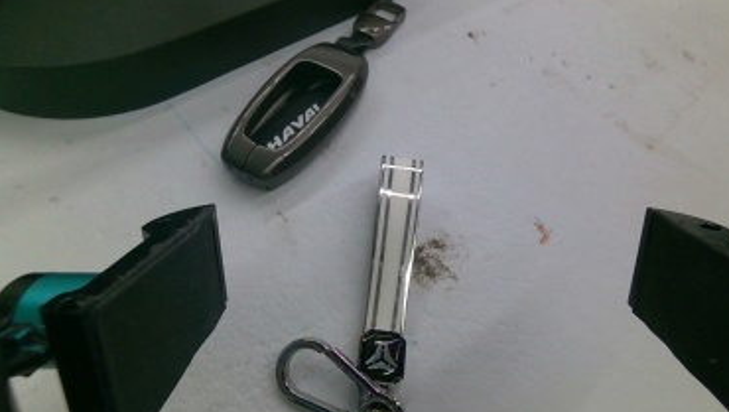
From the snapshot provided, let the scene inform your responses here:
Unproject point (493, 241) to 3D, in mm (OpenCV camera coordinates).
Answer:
(56, 15, 183)

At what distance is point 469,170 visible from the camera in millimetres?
202

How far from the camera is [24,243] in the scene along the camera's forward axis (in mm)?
168

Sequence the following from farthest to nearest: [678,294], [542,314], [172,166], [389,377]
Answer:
1. [172,166]
2. [542,314]
3. [389,377]
4. [678,294]

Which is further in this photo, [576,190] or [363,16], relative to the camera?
[363,16]

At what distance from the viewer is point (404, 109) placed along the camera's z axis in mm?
220

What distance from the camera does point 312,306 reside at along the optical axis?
6.40 inches

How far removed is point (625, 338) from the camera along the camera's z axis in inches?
6.47

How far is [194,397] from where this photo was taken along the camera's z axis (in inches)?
5.67

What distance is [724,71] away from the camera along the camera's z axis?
0.260 m

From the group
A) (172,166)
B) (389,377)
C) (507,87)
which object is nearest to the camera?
(389,377)

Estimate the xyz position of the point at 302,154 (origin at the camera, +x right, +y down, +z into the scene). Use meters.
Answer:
(-0.026, -0.022, 0.185)

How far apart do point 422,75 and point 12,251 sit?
0.199 metres

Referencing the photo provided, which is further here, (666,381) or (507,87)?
(507,87)

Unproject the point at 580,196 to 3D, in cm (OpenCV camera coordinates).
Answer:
(10.3, -0.5, 20.0)

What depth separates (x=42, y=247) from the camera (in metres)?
0.167

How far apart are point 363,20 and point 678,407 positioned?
23.4cm

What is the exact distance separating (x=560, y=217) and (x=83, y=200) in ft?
0.673

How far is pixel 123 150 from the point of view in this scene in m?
0.194

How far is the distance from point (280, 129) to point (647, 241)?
147 mm

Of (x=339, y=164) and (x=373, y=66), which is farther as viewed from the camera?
(x=373, y=66)

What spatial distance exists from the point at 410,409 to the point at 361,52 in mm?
176

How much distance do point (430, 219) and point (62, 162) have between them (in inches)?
6.32
